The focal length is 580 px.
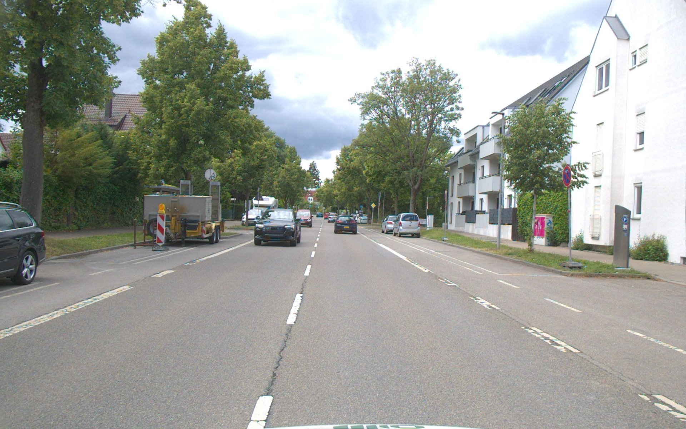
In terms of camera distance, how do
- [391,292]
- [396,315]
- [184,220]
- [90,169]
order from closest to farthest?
1. [396,315]
2. [391,292]
3. [184,220]
4. [90,169]

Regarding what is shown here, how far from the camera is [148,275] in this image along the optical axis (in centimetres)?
1329

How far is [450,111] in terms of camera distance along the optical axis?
53255 mm

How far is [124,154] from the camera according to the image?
1286 inches

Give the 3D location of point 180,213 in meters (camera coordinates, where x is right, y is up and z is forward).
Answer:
(-6.97, -0.12, 23.89)

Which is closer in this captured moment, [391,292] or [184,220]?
[391,292]

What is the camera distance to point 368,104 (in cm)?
5196

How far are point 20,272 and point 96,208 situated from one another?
20.2 metres

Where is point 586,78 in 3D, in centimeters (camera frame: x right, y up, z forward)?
(1194, 637, 2902)

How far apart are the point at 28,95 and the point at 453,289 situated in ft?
46.9

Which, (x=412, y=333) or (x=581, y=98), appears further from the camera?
(x=581, y=98)

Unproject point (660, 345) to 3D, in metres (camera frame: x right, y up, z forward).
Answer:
(3.95, -1.62, 7.30)

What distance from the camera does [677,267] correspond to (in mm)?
17863

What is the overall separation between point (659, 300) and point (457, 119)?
41.8 metres

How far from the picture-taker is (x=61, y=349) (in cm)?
624

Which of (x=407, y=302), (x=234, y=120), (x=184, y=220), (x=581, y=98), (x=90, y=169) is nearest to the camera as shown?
(x=407, y=302)

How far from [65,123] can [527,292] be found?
14.3m

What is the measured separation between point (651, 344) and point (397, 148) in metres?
46.5

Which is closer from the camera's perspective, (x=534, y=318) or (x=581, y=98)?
(x=534, y=318)

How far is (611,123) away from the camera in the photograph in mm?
24920

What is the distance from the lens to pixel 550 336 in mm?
7693

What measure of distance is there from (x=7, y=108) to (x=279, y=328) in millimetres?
14523

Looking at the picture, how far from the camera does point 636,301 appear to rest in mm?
11255
